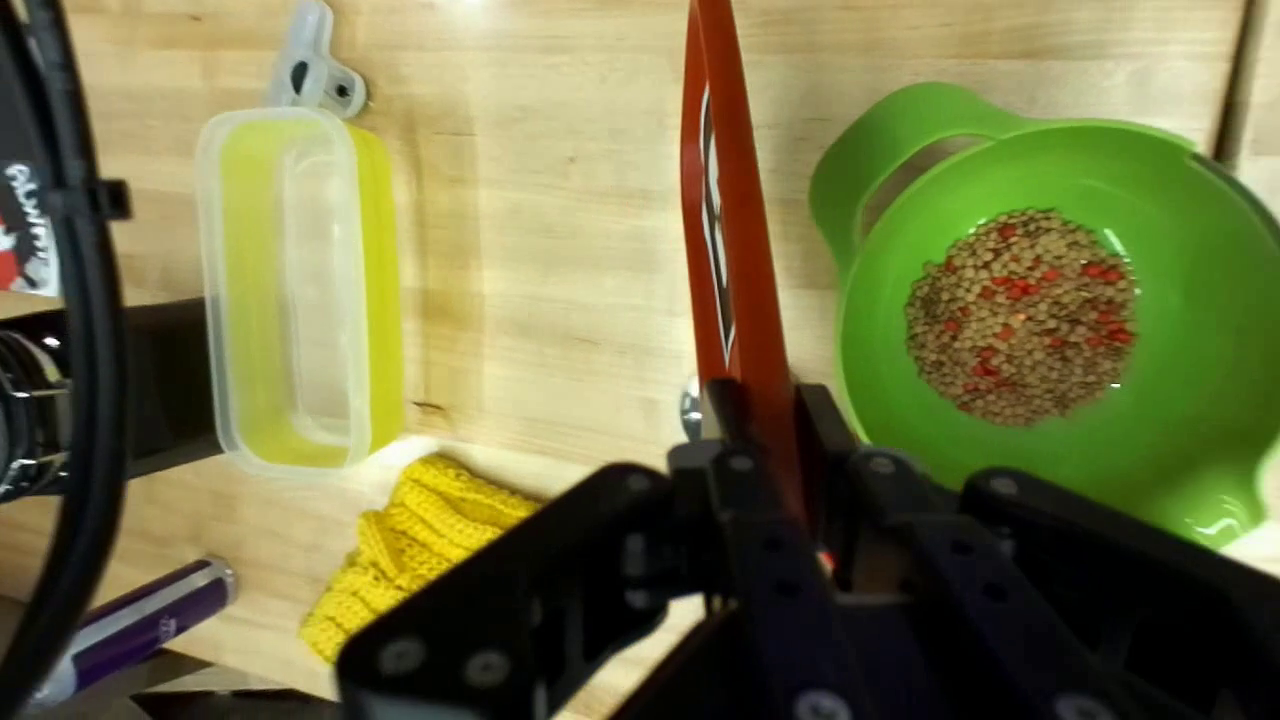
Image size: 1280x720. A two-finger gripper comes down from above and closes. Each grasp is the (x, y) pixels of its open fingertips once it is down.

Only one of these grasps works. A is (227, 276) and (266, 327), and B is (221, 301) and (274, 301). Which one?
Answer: B

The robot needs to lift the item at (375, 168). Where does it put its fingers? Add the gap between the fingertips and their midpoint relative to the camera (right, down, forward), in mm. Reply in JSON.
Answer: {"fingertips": [[327, 163], [328, 85]], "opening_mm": 48, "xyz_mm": [-200, -151, 470]}

